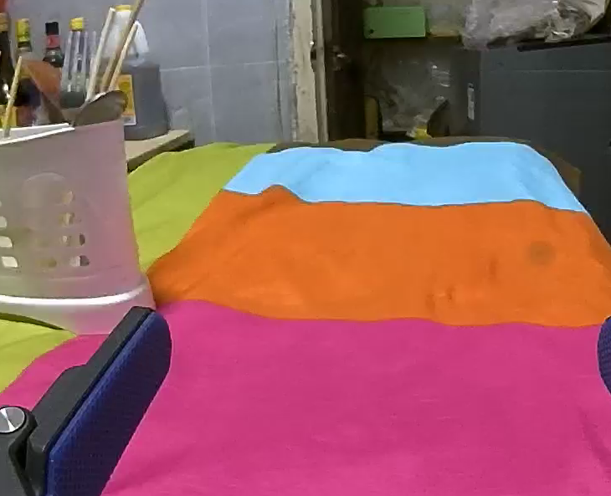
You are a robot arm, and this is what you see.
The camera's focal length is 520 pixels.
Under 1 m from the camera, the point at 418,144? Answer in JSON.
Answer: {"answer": true}
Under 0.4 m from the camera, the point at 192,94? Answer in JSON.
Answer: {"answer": false}
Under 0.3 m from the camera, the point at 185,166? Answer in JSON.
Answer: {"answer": false}
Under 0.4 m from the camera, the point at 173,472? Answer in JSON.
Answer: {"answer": true}
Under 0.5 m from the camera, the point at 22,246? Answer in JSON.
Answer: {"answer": true}
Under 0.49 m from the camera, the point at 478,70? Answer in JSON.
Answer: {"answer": false}
